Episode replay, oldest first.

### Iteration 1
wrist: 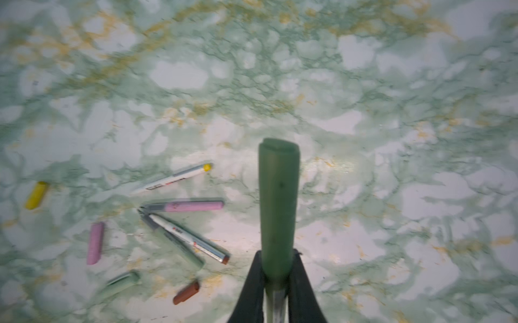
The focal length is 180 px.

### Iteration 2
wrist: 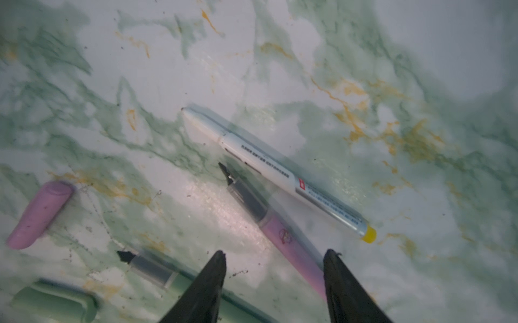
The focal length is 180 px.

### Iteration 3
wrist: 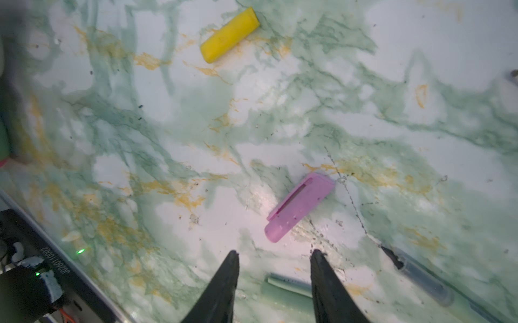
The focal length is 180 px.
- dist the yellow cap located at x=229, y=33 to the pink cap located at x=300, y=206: 114 millimeters
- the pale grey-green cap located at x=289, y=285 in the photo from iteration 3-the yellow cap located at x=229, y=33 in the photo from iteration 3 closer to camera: the yellow cap
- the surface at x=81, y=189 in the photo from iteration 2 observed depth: 125 millimeters
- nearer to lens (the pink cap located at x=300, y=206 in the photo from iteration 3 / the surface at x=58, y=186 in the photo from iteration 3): the pink cap located at x=300, y=206 in the photo from iteration 3
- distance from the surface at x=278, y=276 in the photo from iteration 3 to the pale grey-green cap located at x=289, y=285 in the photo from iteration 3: 11 millimeters
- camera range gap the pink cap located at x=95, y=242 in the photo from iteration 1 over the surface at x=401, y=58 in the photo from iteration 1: 35 millimeters
